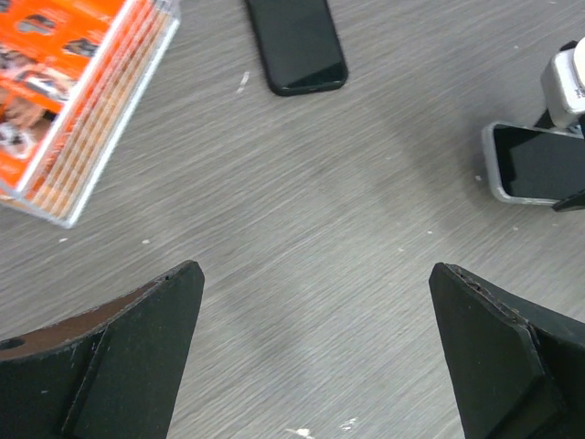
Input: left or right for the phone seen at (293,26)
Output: Left
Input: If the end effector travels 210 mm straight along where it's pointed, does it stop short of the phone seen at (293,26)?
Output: Yes
